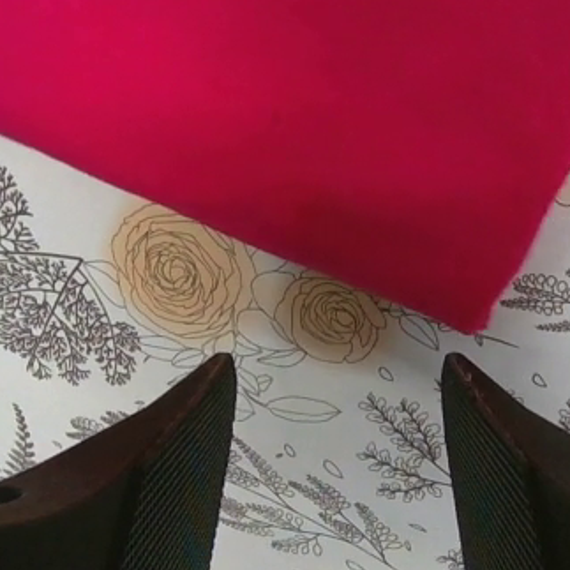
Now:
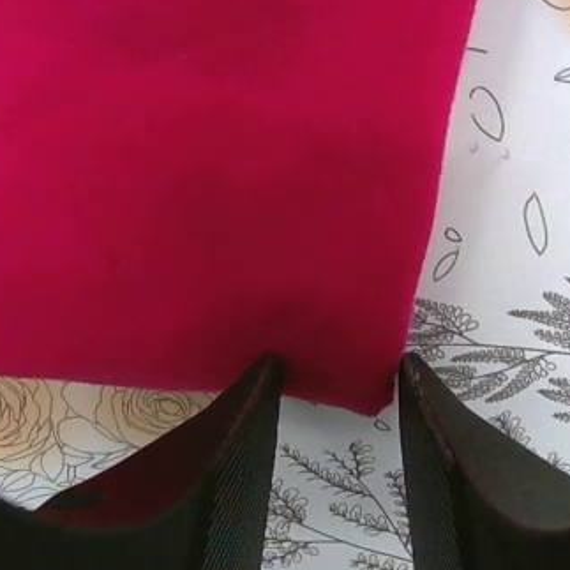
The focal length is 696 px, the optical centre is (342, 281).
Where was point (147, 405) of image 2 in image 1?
[324, 311]
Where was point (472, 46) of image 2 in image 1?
out of view
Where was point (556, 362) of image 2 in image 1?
out of view
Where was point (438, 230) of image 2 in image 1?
out of view
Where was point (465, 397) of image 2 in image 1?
out of view
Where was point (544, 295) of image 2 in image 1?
out of view
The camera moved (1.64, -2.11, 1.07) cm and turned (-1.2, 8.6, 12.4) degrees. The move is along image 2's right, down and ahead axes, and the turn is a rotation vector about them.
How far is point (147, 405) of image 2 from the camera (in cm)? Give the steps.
Match in image 1: (324, 311)
Lens distortion: small
With the camera's turn undone = (324, 311) rotated by (1.2, -8.6, -12.4) degrees = (225, 311)
Disparity in y = 311 - 405 = -94 px
Pixels from centre = 311 - 281 = 30 px
Depth = (focal length * move down - pixels from centre * move ahead) / disparity = (696 * (-2.11) - 30 * 1.07) / (-94) = (-1468.56 - 32.1) / (-94) = -1500.66 / (-94) = 16.0 cm
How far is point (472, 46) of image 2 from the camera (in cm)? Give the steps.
Match in image 1: out of view, so can't triangulate
Depth ~ 12.1 cm
